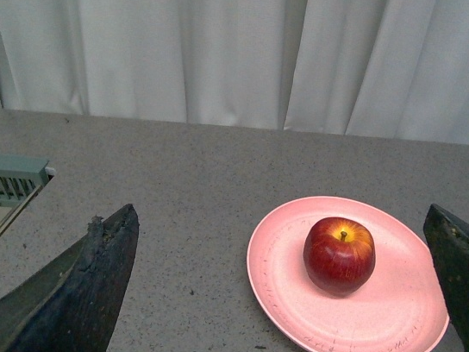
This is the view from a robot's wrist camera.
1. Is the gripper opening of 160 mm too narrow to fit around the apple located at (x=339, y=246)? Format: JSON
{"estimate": false}
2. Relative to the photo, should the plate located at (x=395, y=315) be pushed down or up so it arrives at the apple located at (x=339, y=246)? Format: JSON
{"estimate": "up"}
